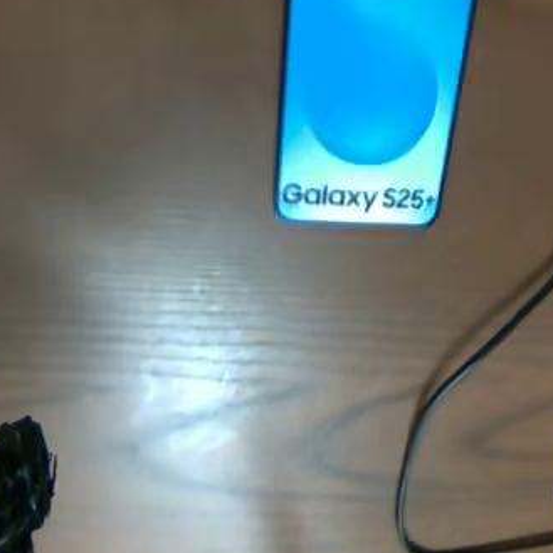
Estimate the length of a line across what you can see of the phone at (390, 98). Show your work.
True size ~ 7.3 cm
Opposite edges: (281, 92), (455, 102)
Size in the image = sqrt((455 - 281)**2 + (102 - 92)**2) = 174 px
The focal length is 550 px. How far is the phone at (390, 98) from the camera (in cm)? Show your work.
Depth = focal length * true size / size in the image = 550 * 7.3 / 174 = 23.1 cm
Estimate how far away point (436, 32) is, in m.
0.21
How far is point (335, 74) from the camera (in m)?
0.22
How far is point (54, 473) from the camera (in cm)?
27.6
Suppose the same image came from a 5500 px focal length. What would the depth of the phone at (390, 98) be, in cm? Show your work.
Depth = focal length * true size / size in the image = 5500 * 7.3 / 174 = 230.7 cm
